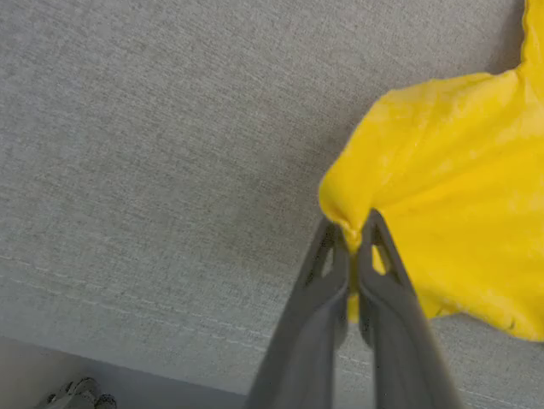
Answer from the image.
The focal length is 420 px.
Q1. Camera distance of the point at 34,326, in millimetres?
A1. Roughly 169 millimetres from the viewpoint.

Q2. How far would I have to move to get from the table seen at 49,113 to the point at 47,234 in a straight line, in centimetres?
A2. Roughly 4.2 centimetres.

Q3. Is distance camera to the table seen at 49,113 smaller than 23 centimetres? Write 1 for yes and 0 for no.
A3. 1

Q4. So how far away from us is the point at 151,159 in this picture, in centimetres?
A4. 16.5 centimetres or so.

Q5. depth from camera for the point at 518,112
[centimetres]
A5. Roughly 17.1 centimetres from the viewpoint.

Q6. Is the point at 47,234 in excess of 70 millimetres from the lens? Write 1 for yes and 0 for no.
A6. 1

